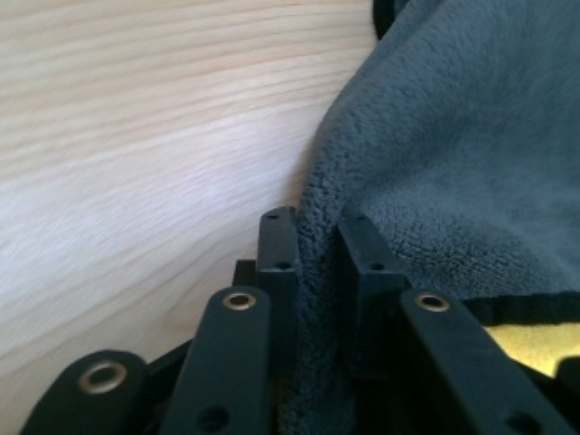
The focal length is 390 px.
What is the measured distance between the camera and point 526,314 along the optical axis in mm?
114

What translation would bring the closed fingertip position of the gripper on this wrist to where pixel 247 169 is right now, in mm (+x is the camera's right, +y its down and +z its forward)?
(-20, -22, 16)

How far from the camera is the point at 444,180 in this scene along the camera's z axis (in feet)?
0.491

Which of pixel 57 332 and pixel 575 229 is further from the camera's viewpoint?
pixel 575 229

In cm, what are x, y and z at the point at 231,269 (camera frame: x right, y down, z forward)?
(-1.7, 1.5, 11.2)

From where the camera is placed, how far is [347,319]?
8.4cm

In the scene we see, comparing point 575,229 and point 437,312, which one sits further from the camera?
point 575,229

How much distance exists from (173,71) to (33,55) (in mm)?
43

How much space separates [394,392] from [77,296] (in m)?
0.076

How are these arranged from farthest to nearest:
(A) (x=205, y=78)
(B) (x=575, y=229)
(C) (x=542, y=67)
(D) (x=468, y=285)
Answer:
(C) (x=542, y=67)
(B) (x=575, y=229)
(A) (x=205, y=78)
(D) (x=468, y=285)

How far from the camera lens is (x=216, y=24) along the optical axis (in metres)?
0.154

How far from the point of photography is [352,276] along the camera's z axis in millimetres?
82

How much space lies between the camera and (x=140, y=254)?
0.104 m

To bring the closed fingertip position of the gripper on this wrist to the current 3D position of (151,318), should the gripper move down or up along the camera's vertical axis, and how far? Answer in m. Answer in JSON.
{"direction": "down", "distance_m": 0.019}

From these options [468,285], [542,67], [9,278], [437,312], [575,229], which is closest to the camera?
[437,312]

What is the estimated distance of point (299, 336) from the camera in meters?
0.088

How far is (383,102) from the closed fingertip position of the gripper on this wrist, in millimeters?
48

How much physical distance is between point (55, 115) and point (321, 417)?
110mm

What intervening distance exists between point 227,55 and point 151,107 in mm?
41

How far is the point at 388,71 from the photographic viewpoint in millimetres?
130

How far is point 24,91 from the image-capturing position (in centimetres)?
11.2

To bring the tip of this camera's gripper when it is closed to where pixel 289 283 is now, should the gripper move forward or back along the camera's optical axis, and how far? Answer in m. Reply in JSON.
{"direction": "back", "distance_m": 0.037}

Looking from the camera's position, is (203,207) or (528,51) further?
(528,51)

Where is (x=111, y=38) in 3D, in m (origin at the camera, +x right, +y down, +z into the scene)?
(-0.062, -0.062, 0.132)

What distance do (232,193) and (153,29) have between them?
71 mm

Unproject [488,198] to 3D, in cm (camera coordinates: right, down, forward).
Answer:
(7.6, -0.7, 15.4)

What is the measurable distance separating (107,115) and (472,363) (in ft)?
0.380
